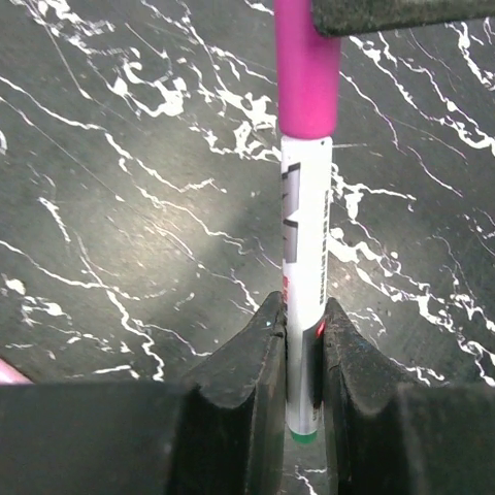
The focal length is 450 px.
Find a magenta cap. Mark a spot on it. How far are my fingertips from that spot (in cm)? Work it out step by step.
Where the fingertips would meet: at (304, 305), depth ≈ 14.9 cm
Magenta cap: at (308, 52), depth ≈ 7.0 cm
Ahead = object depth - fingertip depth = 7.0 - 14.9 = -7.9 cm
Right of the fingertips ≈ 0.2 cm
Down from the fingertips ≈ -4.9 cm
Total distance = √(ahead² + right² + down²) = √((-7.9)² + 0.2² + (-4.9)²) = 9.3 cm
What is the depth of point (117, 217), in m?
0.25
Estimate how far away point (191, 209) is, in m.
0.26
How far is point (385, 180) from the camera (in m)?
0.30
